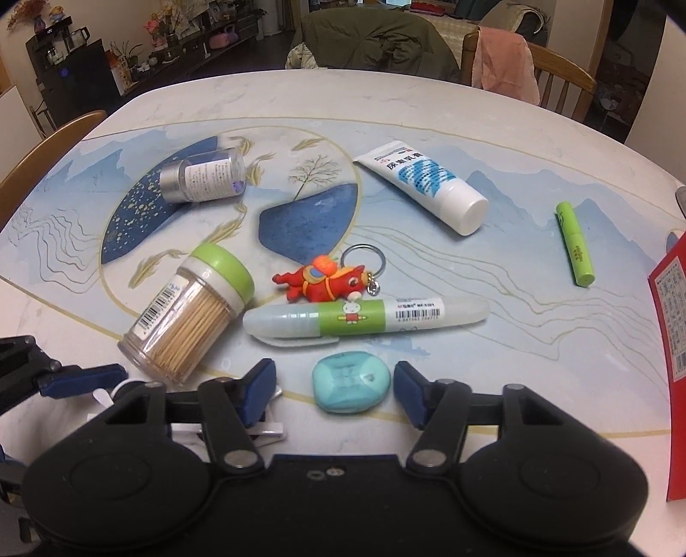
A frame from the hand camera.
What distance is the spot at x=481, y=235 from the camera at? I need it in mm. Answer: 227 mm.
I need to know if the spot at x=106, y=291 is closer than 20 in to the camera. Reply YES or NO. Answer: YES.
